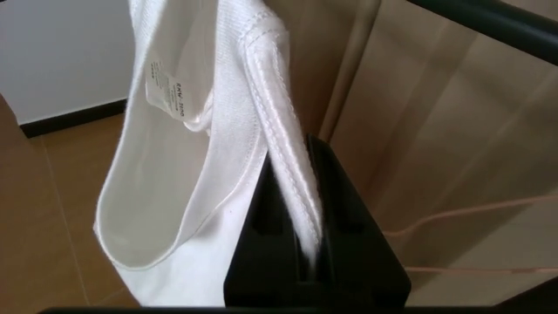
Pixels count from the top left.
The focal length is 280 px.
Say which is nearer to the lens: the surface at (66,179) or the surface at (497,22). Answer in a sentence.
It's the surface at (497,22).
Say which is nearer to the lens: the surface at (80,276) or the surface at (103,158). Answer in a sentence.
It's the surface at (80,276).
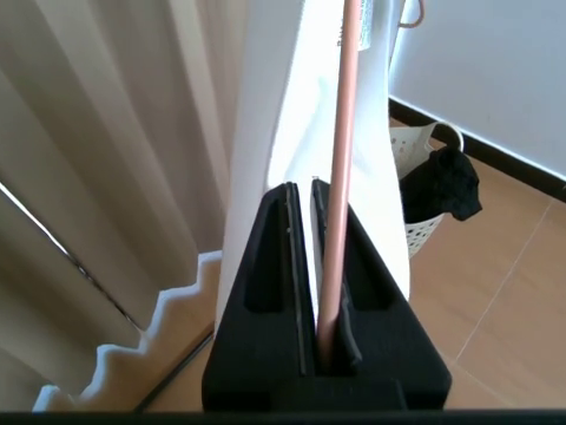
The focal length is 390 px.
Say which is nearer to the lens: the surface at (101,27) or the surface at (65,229). Answer in a sentence.
It's the surface at (101,27).
Say which is nearer to the lens: the surface at (164,202) or the surface at (91,103). Answer in a sentence.
It's the surface at (91,103).
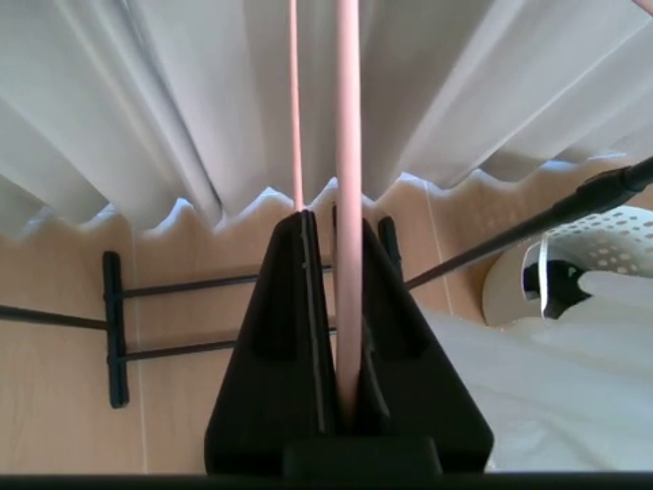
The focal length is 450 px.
Say which is nearer to the lens: the surface at (540,168) or the surface at (82,200). Answer in a sentence.
It's the surface at (82,200).
